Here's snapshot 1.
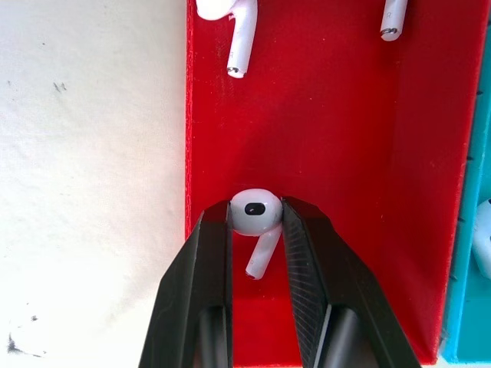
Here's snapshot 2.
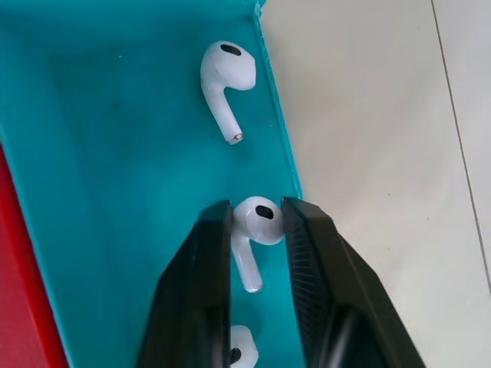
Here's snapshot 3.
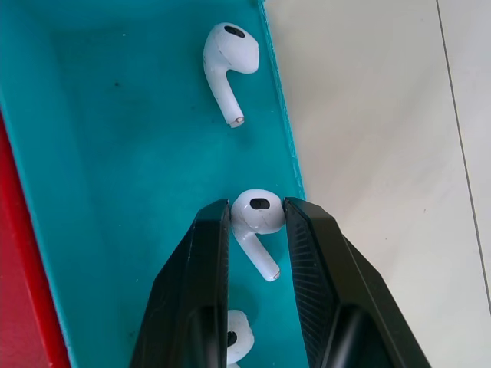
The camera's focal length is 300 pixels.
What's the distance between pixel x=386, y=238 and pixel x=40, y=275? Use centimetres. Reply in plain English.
The straight-line distance between pixel x=386, y=238 and pixel x=40, y=275 is 16.1 centimeters.
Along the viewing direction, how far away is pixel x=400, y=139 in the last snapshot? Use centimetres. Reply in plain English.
The estimated depth of pixel x=400, y=139 in the last snapshot from the camera is 16.3 centimeters.
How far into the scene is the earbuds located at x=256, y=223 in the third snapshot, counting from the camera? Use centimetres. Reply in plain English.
The earbuds located at x=256, y=223 in the third snapshot appears at a camera distance of 9.7 centimeters.
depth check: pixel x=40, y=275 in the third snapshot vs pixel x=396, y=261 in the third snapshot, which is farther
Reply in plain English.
Depth comparison of pixel x=40, y=275 in the third snapshot and pixel x=396, y=261 in the third snapshot: the farther is pixel x=396, y=261 in the third snapshot.
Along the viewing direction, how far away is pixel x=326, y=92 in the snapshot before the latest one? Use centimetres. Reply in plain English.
The camera sees pixel x=326, y=92 in the snapshot before the latest one at a depth of 15.3 centimeters.
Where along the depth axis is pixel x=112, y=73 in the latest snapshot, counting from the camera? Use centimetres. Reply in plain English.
The photo places pixel x=112, y=73 in the latest snapshot at a depth of 13.7 centimeters.
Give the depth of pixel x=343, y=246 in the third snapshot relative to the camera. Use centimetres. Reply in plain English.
The distance from the camera to pixel x=343, y=246 in the third snapshot is 6.8 centimeters.
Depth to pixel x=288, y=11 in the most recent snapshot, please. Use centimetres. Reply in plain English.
In camera coordinates, pixel x=288, y=11 in the most recent snapshot has a depth of 14.6 centimeters.
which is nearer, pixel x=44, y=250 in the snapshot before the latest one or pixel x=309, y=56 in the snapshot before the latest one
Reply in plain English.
Measured from the camera, the closer of pixel x=44, y=250 in the snapshot before the latest one and pixel x=309, y=56 in the snapshot before the latest one is pixel x=44, y=250 in the snapshot before the latest one.
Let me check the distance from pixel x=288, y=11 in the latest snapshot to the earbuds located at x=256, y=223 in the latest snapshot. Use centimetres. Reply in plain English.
The distance of pixel x=288, y=11 in the latest snapshot from the earbuds located at x=256, y=223 in the latest snapshot is about 11.0 centimeters.
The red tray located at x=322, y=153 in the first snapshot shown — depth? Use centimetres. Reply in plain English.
The red tray located at x=322, y=153 in the first snapshot shown sits 11.2 centimeters from the camera.
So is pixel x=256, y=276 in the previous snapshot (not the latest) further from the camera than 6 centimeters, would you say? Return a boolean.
true
